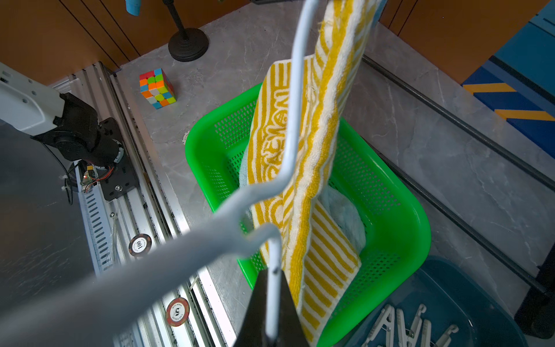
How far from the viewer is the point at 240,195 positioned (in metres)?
0.07

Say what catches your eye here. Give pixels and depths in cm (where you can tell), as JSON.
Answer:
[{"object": "white wire hanger", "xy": [292, 105]}, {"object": "pale blue-green towel", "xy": [345, 213], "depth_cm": 35.3}]

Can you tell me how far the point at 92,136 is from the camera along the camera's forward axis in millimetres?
369

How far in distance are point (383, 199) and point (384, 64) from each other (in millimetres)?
374

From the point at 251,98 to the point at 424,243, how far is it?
1.155ft

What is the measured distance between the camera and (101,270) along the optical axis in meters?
0.37

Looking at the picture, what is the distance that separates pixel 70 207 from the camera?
0.42 metres

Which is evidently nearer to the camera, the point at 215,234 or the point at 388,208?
the point at 215,234

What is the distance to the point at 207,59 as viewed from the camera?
55.0cm

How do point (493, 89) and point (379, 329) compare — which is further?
point (493, 89)

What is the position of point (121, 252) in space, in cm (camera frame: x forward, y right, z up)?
(38.1, -29.4, -15.2)

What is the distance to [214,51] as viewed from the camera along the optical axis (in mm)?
562

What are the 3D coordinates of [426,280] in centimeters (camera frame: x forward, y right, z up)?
(33.3, 26.6, -17.7)

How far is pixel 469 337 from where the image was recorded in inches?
11.98

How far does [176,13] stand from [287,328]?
25.37 inches

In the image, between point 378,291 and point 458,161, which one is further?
point 458,161

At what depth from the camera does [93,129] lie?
1.220ft

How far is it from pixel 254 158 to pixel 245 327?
0.25 m
